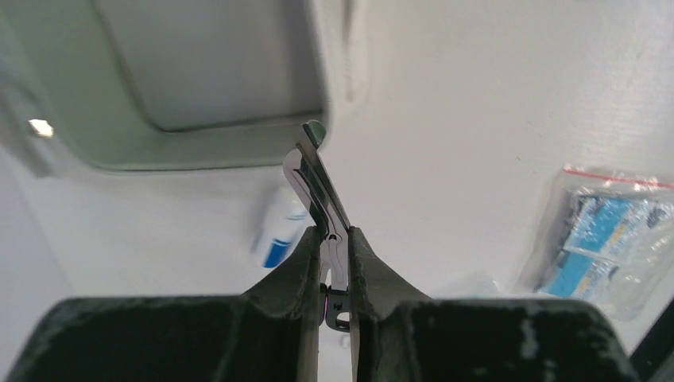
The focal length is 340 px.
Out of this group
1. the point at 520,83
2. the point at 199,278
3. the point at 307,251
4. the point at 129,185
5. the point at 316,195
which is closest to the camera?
the point at 307,251

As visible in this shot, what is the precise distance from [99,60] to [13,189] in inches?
11.71

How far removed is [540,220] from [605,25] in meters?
0.133

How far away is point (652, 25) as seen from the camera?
18.7 centimetres

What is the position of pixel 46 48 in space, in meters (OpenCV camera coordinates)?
(-0.206, -0.102, 0.239)

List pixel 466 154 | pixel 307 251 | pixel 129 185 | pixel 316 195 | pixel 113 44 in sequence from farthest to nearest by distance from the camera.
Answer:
pixel 129 185, pixel 113 44, pixel 466 154, pixel 316 195, pixel 307 251

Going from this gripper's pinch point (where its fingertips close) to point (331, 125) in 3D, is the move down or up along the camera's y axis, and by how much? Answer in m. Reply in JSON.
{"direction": "up", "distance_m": 0.053}

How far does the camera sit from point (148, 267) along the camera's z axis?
442mm

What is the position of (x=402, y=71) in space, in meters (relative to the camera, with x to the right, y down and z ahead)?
(0.043, -0.085, 0.236)

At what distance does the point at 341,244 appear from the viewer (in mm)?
156

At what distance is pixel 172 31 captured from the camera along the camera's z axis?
264mm

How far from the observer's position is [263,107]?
0.273 m

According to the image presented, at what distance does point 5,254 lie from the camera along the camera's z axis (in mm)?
441

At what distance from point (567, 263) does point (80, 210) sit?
20.68 inches

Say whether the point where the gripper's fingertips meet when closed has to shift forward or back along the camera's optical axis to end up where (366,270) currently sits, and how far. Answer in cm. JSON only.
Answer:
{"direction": "back", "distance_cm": 5.5}

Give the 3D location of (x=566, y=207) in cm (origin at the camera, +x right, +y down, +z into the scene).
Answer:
(16.4, 1.0, 24.7)

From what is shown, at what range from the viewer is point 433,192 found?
27.4 centimetres

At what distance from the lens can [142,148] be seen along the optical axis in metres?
0.277

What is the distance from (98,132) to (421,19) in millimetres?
257

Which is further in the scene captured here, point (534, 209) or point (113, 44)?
point (113, 44)

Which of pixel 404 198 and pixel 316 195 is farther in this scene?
pixel 404 198

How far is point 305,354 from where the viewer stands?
69mm

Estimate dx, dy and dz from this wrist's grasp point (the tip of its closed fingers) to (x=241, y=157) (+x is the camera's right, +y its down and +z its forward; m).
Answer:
(-0.060, -0.040, 0.066)

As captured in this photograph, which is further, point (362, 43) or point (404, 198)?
point (404, 198)

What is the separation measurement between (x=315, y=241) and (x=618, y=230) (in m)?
0.235

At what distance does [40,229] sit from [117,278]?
12.6 centimetres

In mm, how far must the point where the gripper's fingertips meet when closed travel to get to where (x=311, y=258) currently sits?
45
